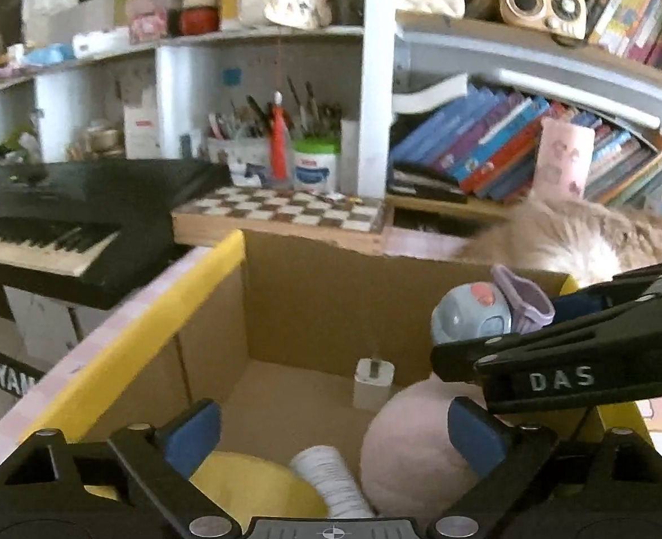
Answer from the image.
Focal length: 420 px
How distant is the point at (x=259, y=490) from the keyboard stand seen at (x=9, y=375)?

104.6 cm

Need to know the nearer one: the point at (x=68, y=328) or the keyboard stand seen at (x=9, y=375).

the keyboard stand seen at (x=9, y=375)

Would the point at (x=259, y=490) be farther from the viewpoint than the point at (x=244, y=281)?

no

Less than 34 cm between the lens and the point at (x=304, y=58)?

no

